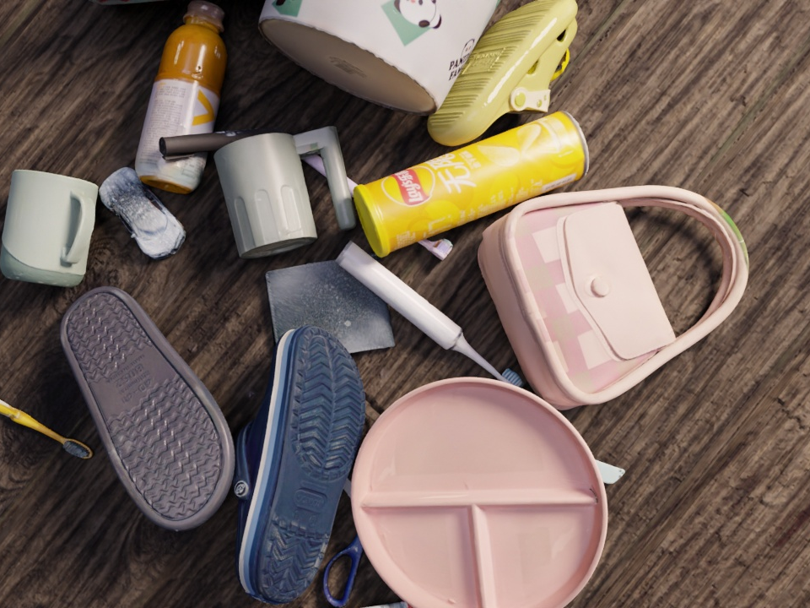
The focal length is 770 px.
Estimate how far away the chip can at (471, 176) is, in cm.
73.1
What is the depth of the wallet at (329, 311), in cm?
77.6
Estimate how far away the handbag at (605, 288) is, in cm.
72.6
